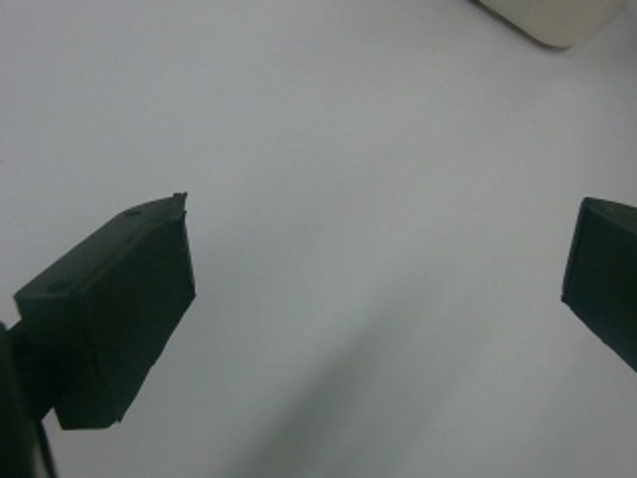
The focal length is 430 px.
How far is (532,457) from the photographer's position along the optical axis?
15.3 cm

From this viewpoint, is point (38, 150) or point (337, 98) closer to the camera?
point (38, 150)

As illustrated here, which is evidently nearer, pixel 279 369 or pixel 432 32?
pixel 279 369

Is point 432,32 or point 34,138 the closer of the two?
point 34,138

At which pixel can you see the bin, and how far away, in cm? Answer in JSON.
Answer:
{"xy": [556, 20], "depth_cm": 26.4}

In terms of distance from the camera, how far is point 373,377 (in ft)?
0.529

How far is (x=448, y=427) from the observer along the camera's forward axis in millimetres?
155

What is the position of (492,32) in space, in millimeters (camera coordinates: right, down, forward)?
(119, -141, 287)

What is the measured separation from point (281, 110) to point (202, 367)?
13.3 cm

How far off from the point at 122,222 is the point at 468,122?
207mm

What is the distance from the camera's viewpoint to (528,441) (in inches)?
6.13

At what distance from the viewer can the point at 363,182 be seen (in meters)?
0.208

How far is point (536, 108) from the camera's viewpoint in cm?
25.3

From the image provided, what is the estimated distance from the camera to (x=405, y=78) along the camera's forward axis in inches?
9.86

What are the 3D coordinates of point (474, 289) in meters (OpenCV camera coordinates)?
(0.069, 0.022, 0.185)

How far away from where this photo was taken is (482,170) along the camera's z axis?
22.2cm

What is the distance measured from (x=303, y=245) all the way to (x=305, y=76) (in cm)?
10.7

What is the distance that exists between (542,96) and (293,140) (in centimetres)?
16.3
